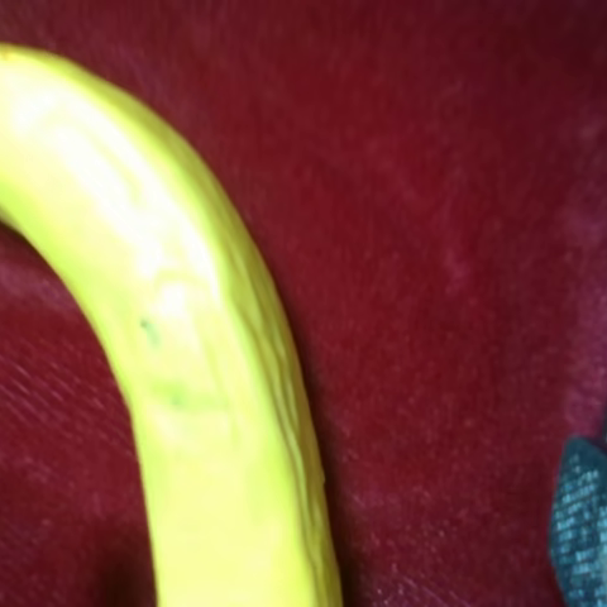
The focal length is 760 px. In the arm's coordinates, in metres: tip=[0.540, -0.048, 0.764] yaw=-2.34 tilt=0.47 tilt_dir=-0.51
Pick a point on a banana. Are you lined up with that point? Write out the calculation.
Banana: at (20, 132)
Where the gripper would land: (262, 487)
Offset right in the picture: about -0.045 m
Offset up in the picture: about 0.065 m
Picture right, in the arm's axes = (cos(yaw), sin(yaw)) = (cos(-2.34), sin(-2.34)) = (-0.696, -0.718)
Picture up, in the arm's axes = (-sin(yaw), cos(yaw)) = (0.718, -0.696)
Move = offset right * picture right + offset up * picture up = -0.045 * (-0.696, -0.718) + 0.065 * (0.718, -0.696) = (0.078, -0.013) m
New position = tip + move = (0.540, -0.048) + (0.078, -0.013) = (0.618, -0.061) m
Length of the move = sqrt(0.078^2 + (-0.013)^2) = 0.079 m
Lined up (within 0.02 m)? 0.079 >= 0.02, so no
